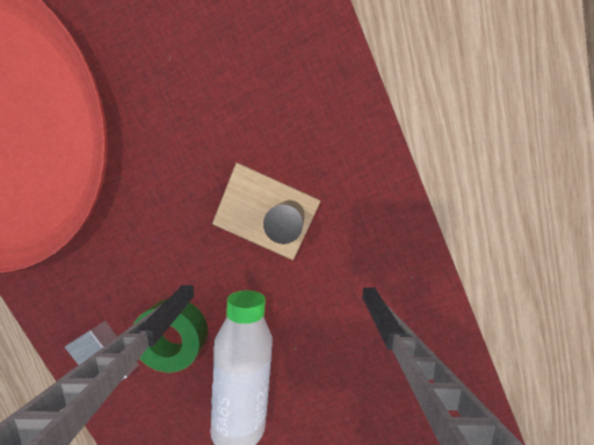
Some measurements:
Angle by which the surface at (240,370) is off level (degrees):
11
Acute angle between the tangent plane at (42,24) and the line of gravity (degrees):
69
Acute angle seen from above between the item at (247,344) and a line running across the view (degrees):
85
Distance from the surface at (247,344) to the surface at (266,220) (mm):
102
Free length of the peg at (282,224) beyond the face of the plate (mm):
48
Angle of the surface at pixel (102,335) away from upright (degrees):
1
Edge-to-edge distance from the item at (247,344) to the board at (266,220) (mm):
38
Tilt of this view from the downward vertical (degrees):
9
